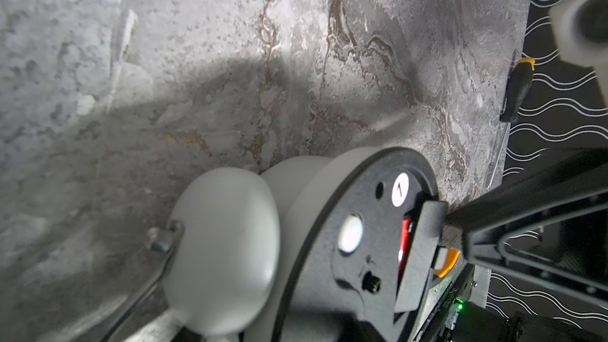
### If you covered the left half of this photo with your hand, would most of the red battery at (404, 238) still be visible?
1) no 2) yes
2

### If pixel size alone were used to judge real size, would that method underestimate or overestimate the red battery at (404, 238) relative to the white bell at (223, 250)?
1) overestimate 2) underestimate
2

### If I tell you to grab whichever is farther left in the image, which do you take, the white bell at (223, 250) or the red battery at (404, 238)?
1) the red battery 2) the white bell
2

